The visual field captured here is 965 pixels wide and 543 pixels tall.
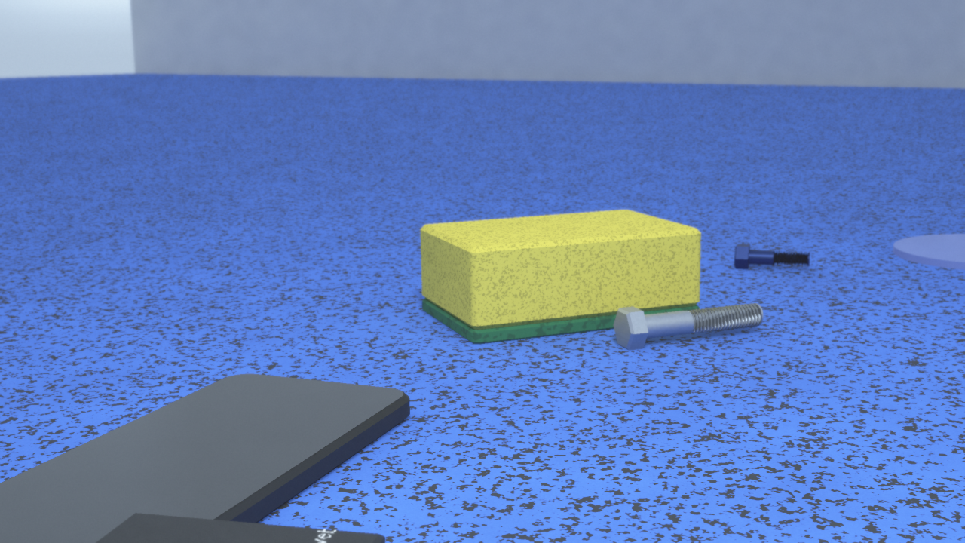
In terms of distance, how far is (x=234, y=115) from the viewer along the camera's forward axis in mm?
2042

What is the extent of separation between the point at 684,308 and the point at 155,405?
0.758 ft

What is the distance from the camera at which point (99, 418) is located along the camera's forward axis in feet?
1.304

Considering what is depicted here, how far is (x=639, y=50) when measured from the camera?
317.9cm

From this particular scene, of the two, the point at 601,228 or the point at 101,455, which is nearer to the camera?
the point at 101,455

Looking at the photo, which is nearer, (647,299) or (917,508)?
(917,508)

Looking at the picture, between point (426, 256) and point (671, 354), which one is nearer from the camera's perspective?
point (671, 354)

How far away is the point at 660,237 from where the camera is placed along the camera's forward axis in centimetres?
50.5

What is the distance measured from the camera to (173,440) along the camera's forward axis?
1.143 ft

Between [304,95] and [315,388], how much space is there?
8.027ft

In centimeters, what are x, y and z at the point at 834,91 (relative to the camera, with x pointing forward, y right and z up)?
(251.7, 75.3, 38.5)

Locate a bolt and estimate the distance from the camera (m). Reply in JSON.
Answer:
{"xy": [766, 257], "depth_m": 0.624}

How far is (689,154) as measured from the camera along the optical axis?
124.5cm

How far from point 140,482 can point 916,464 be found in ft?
0.720

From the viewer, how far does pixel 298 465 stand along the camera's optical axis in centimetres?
32.7

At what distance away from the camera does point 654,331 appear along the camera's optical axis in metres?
0.473

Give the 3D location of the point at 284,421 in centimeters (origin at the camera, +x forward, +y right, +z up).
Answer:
(36.5, -6.1, -4.6)

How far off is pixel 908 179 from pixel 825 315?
20.75 inches
